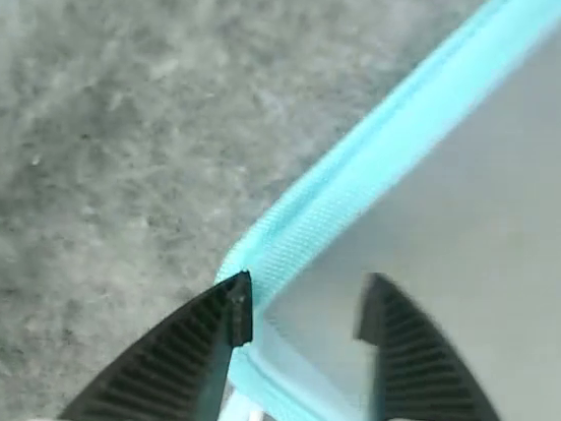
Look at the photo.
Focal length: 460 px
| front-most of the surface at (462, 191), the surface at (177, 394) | surface at (177, 394) |
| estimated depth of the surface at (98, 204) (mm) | 154 |
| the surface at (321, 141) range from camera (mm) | 148 |
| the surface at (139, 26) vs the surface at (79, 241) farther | surface at (79, 241) |
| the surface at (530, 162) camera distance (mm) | 149 |
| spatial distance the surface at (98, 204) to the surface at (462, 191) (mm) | 121 |
